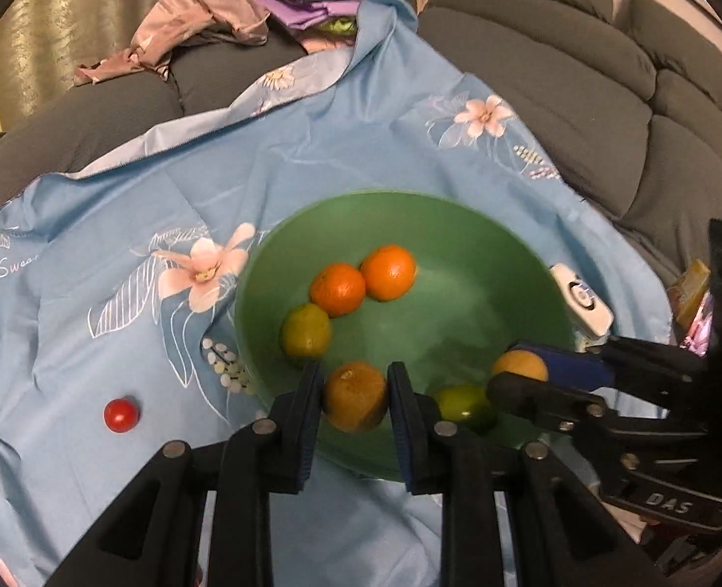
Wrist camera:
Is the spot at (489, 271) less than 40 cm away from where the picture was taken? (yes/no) Yes.
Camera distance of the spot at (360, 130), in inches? 19.1 in.
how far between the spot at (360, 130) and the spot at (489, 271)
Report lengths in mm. 387 mm.
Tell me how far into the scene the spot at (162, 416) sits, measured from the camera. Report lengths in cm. 17.3 cm.
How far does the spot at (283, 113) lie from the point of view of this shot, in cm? 43.3 cm.
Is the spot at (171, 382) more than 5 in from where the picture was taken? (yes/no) Yes.
